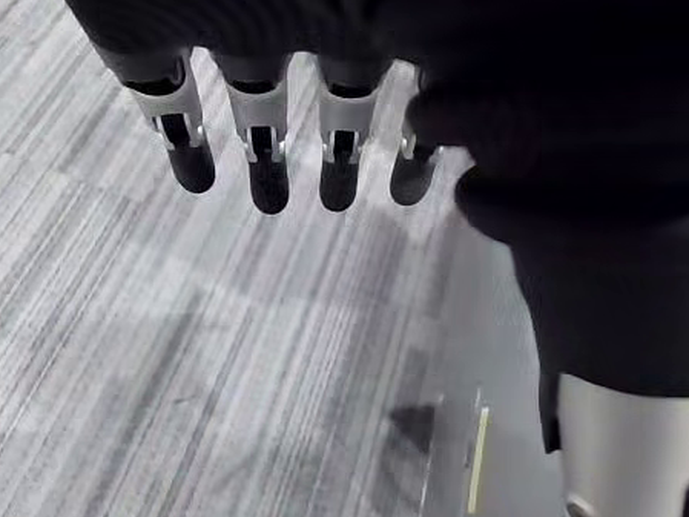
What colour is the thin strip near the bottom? The thin strip is pale yellow.
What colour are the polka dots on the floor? No dots; the floor has streaks.
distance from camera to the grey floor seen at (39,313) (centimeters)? 52.3
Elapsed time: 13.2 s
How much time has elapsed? The elapsed time is 13.2 s.
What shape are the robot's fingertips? The fingertips are rounded.
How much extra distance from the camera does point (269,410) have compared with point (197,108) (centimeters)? 37.9
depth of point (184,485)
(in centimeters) 47.9
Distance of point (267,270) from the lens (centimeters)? 58.1
